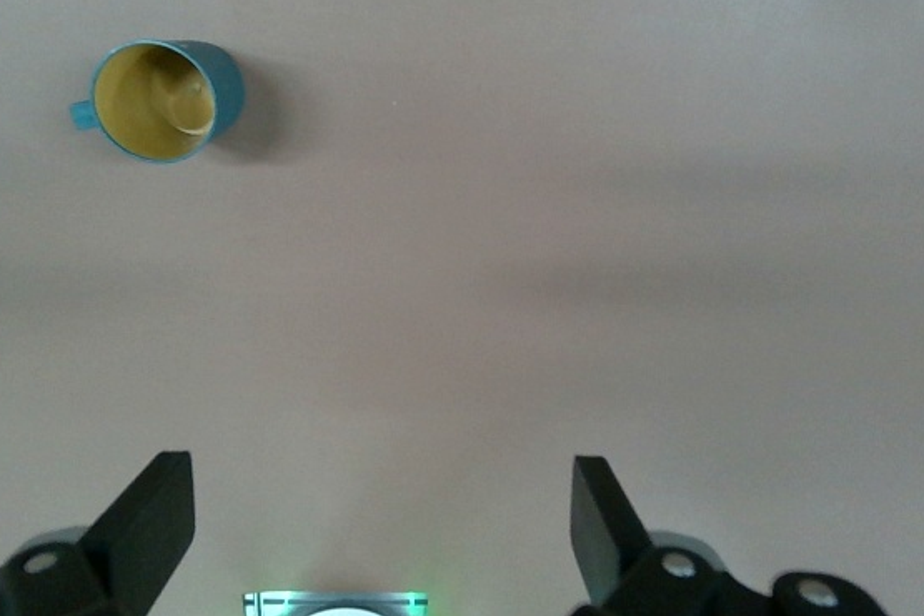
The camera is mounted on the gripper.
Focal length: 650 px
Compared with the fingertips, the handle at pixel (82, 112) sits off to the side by 0.23 m to the left.
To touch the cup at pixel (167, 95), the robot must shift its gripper 0.20 m to the left, 0.13 m up and 0.37 m forward.
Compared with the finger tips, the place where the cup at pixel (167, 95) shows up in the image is higher.
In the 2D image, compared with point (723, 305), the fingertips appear lower.
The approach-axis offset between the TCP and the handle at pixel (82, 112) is 0.30 m.
